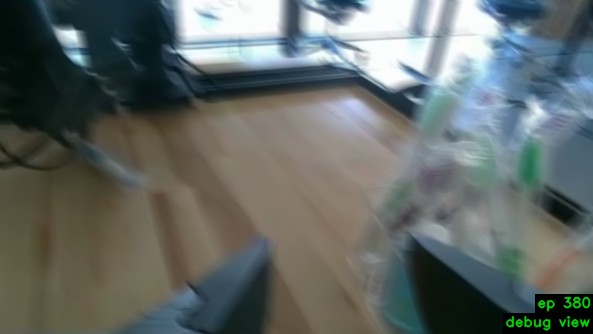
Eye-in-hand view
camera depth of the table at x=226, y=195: 0.418 metres
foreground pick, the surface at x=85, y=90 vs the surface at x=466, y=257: The surface at x=466, y=257
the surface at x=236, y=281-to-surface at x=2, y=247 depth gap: 0.259 metres
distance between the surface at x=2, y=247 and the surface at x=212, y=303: 0.361 metres
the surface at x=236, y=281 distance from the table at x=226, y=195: 0.350 metres
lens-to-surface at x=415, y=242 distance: 0.099 metres
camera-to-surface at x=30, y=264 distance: 0.319 metres
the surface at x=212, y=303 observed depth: 0.066 metres
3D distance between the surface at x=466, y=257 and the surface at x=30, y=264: 0.354 metres
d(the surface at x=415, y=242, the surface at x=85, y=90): 0.371 metres
